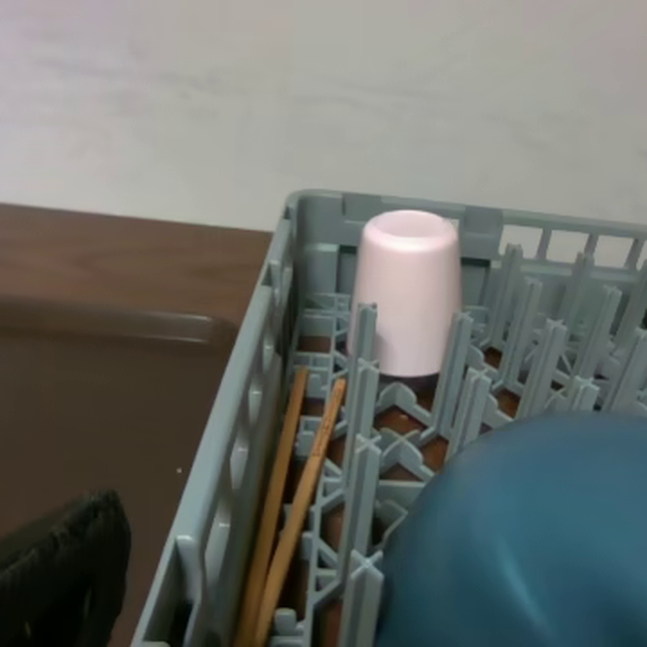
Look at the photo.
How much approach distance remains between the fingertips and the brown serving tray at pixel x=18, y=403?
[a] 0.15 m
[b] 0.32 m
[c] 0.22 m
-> [c]
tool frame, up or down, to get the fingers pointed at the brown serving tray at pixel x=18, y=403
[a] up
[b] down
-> [b]
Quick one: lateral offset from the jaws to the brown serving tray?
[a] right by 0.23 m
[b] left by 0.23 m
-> [b]
